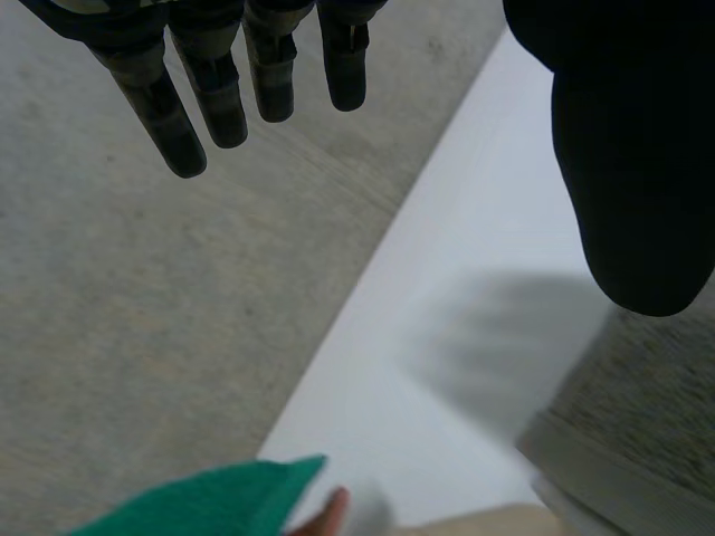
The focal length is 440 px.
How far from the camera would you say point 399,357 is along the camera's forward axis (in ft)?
1.127

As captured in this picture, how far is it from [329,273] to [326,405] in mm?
185

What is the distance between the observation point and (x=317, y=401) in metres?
0.456

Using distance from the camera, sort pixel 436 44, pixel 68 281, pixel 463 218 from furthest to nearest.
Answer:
pixel 436 44, pixel 68 281, pixel 463 218

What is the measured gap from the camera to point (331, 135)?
21.70 inches

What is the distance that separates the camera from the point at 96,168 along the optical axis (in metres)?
0.480

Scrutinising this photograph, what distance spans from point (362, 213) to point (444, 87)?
8.19 inches

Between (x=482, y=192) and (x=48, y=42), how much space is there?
1.567 ft

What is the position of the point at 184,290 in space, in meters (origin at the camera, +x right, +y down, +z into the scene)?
(-0.203, 0.022, 0.511)

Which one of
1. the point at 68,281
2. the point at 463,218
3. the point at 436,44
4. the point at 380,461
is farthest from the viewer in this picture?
the point at 436,44

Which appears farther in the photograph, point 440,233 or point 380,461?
point 440,233

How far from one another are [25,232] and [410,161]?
1.488 feet

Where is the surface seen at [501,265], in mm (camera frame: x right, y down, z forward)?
(93, -4, 285)

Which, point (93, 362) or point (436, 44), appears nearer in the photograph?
point (93, 362)

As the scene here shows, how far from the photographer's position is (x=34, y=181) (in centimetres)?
46.4

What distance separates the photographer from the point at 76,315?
0.481 metres

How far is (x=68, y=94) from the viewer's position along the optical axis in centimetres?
47.0

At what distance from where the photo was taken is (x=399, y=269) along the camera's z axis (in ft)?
1.477

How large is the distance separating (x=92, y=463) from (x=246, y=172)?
377 mm

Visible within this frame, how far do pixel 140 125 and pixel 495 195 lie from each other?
0.397m

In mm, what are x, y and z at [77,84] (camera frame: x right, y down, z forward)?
(-305, -204, 472)

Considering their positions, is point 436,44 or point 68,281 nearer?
point 68,281

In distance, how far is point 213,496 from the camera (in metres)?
0.175
